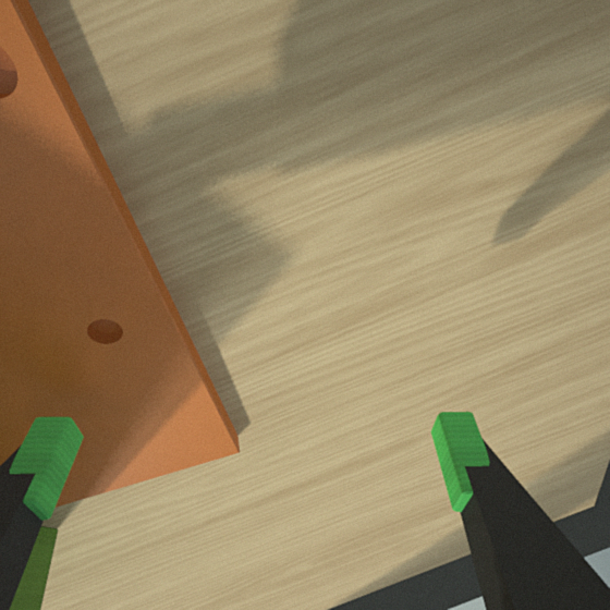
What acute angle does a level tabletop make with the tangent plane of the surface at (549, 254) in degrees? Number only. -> 0
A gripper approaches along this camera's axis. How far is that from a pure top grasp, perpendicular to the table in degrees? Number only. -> 41
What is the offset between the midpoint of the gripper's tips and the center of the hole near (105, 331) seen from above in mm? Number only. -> 45
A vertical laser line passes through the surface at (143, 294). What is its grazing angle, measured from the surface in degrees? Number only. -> 90
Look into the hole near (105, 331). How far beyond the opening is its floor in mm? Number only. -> 4
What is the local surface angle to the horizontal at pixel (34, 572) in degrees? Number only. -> 90
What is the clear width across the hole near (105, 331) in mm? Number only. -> 9
